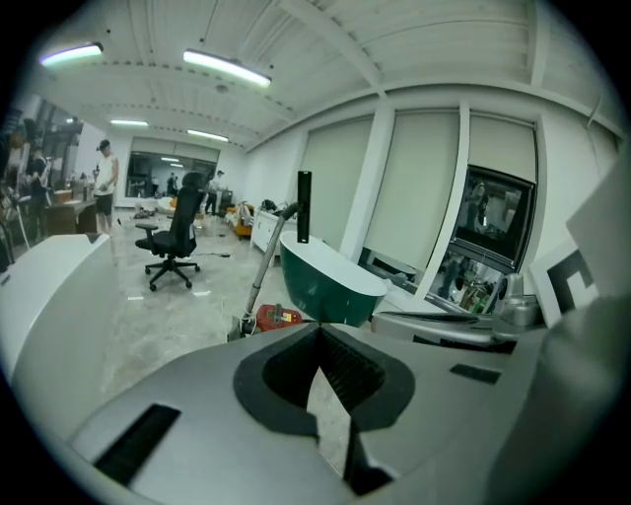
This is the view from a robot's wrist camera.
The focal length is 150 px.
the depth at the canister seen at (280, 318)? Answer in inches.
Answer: Roughly 28.6 inches from the viewpoint.
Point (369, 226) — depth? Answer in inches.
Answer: I'd say 70.3 inches.
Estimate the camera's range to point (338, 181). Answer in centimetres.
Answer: It's about 211.4 centimetres away.
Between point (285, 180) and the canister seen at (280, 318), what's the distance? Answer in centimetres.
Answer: Somewhere around 282.7 centimetres.
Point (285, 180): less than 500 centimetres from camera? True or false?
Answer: true
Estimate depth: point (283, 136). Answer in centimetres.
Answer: Somewhere near 303.7 centimetres.
